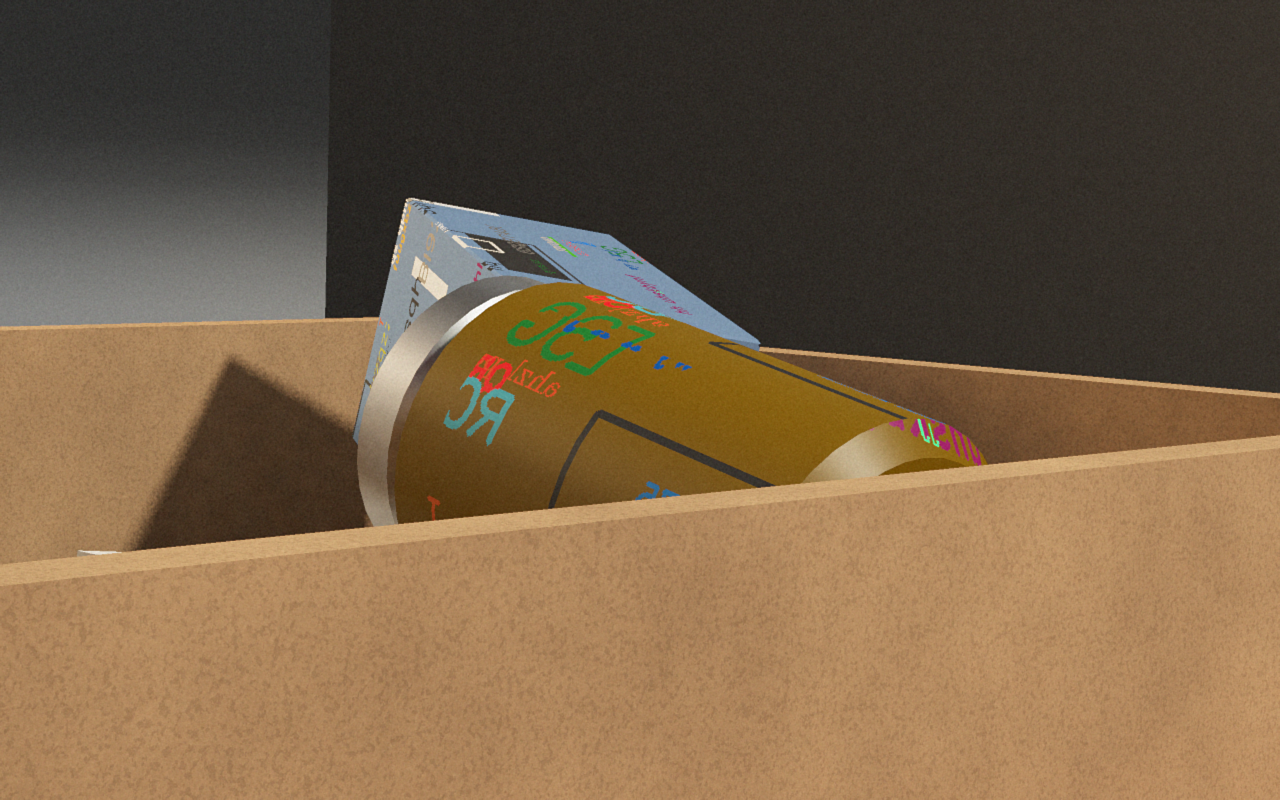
Between the point at (907, 387) and the point at (911, 791), the one that comes first in depth is the point at (911, 791).
Looking at the point at (680, 557) and the point at (545, 352), what sits nearer the lens is the point at (680, 557).
From the viewpoint of this photo, the point at (710, 657) is 397mm away.
The point at (523, 393) has a depth from the camera of 534mm.
